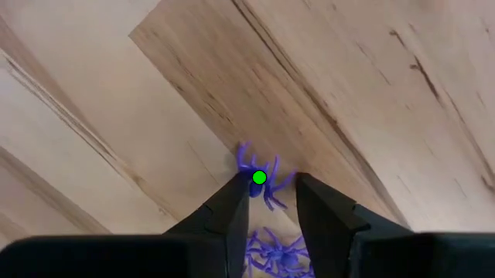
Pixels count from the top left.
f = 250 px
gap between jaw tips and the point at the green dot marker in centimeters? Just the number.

0.9

